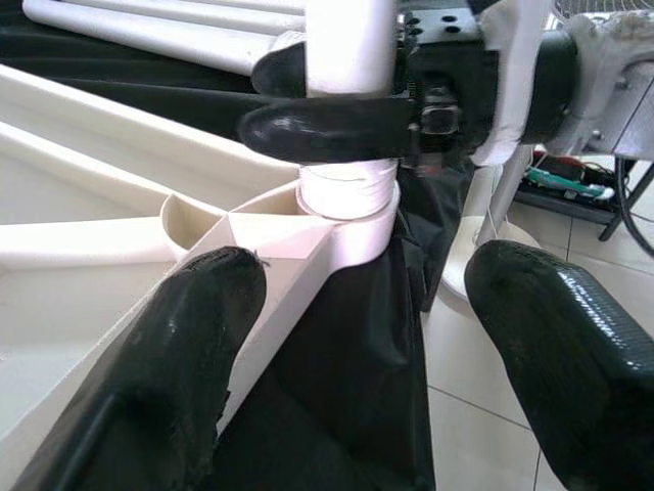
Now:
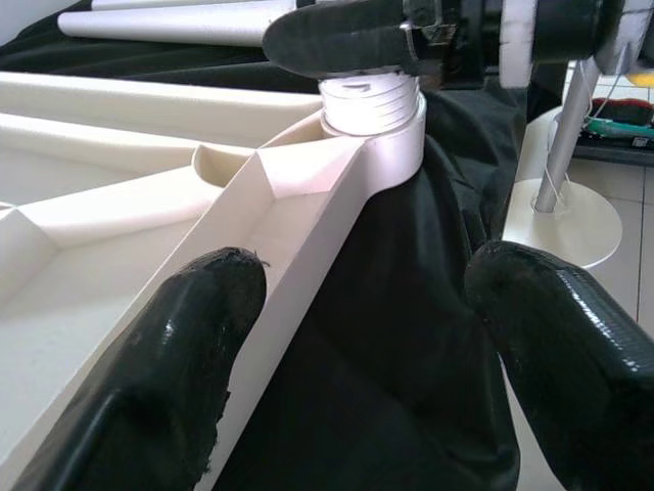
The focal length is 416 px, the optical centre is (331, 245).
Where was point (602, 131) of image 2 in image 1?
[540, 180]
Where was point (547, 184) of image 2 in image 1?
[488, 223]
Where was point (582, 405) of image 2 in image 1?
on the gripper
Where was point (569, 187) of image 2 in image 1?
[507, 228]
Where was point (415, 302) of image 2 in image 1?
[361, 361]
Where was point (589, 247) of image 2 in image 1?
hidden
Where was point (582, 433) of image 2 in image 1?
on the gripper
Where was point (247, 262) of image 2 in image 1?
on the gripper
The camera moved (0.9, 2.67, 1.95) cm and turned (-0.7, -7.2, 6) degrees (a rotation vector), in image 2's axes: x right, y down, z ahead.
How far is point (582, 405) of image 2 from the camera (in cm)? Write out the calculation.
Same point in image 1: it moves with the camera, so can't triangulate
Depth by eye ≈ 6.4 cm
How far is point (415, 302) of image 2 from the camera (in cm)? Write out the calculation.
Same point in image 1: (361, 361)
Lens distortion: small
With the camera's turn undone = (361, 361) rotated by (0.7, 7.2, -6) degrees = (426, 351)
Parallax in y = 351 − 302 = 49 px
Pixels from centre = 351 − 245 = 106 px
Depth = (focal length × move down − pixels from centre × move ahead) ÷ parallax = (416 × 2.67 − 106 × 1.95) ÷ 49 = (1110.72 − 206.7) ÷ 49 = 904.02 ÷ 49 = 18.4 cm
